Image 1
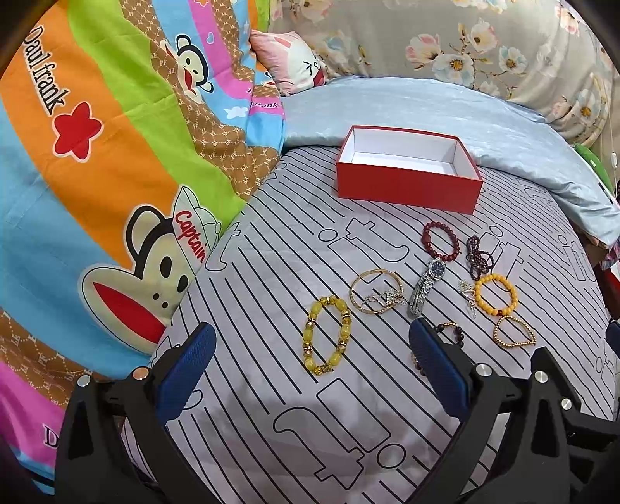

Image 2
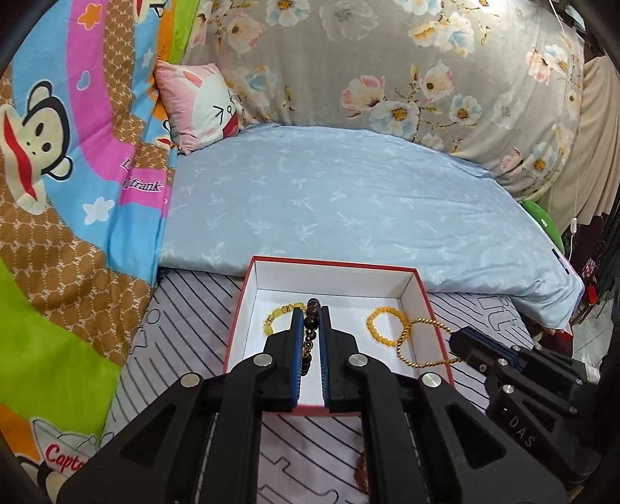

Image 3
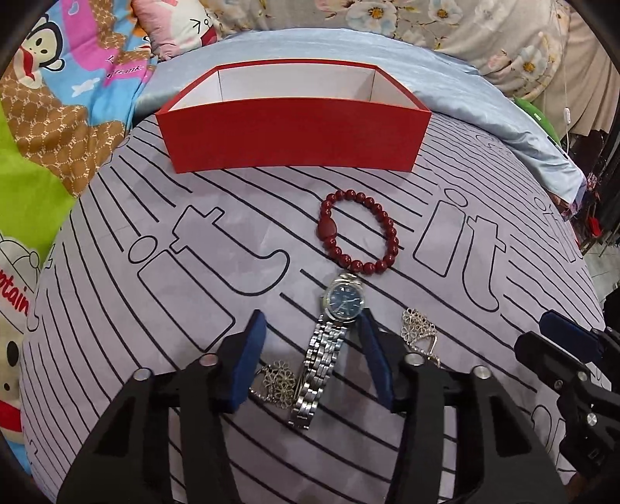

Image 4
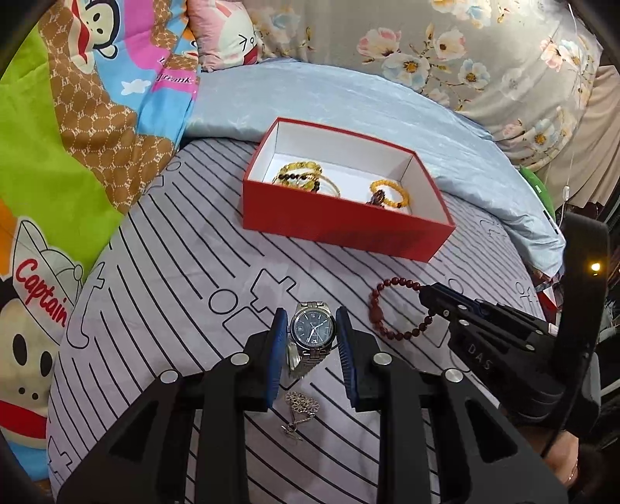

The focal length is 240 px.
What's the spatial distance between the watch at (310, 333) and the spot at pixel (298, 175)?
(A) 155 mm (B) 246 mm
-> B
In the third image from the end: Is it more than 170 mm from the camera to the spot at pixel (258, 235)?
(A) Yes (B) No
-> A
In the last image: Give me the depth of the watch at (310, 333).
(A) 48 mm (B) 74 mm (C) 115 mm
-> C
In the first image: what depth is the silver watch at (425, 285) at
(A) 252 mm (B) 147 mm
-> A
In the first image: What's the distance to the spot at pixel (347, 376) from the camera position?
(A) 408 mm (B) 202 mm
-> B
